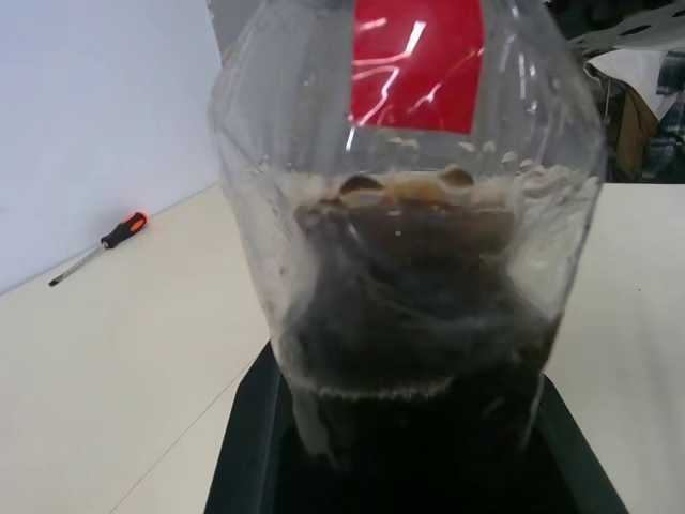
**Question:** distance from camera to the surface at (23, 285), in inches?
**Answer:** 21.6 inches

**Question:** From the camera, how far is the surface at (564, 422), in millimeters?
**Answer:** 69 millimeters

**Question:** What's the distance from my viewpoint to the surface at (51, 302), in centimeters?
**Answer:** 49.6 centimeters

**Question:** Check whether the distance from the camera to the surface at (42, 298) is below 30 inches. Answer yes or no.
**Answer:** yes

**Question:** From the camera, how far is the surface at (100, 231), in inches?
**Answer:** 24.9 inches

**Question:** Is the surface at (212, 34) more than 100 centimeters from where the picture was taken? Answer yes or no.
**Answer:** no

